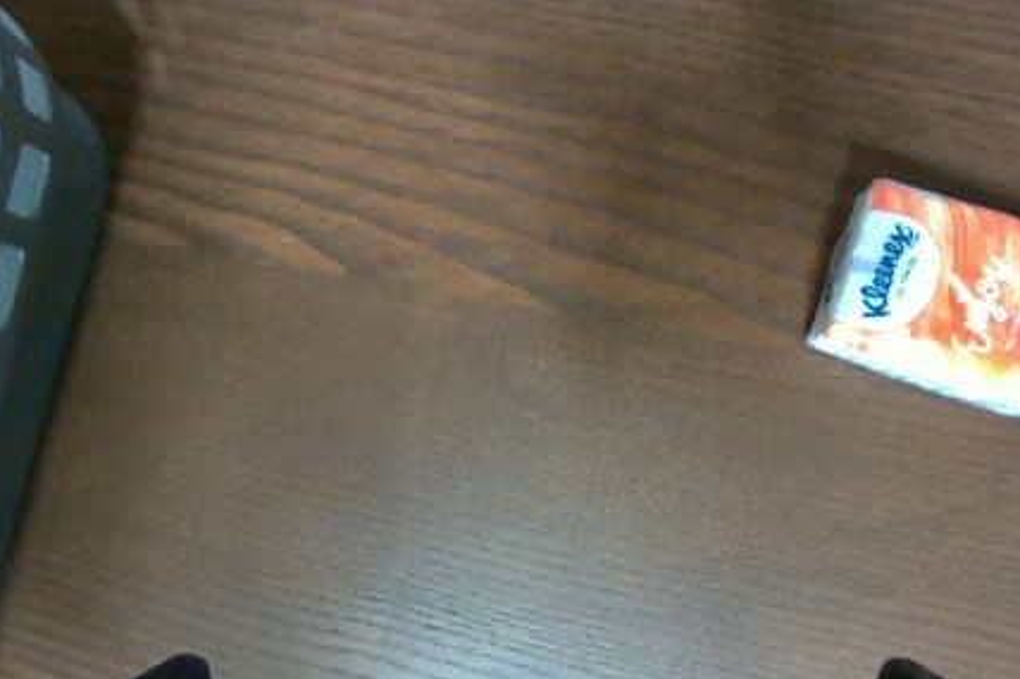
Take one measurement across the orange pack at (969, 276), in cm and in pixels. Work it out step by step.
Actual size ≈ 5.6 cm
Opposite edges: (934, 389), (991, 209)
Size in the image = √((991 − 934)² + (389 − 209)²) = 189 px
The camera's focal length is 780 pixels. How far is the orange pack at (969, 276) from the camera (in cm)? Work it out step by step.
Distance = focal length × actual size / size in the image = 780 × 5.6 / 189 = 23.1 cm
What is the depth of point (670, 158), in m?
0.27
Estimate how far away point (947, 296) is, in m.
0.23
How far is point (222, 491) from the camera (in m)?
0.29
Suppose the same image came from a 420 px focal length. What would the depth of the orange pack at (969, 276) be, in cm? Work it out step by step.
Distance = focal length × actual size / size in the image = 420 × 5.6 / 189 = 12.4 cm
